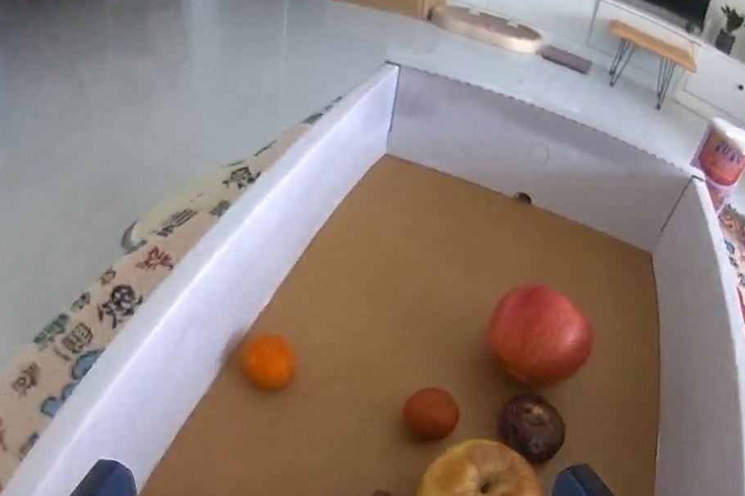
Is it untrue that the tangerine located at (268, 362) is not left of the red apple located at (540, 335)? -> yes
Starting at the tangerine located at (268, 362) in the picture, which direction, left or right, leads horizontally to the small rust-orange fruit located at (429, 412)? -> right
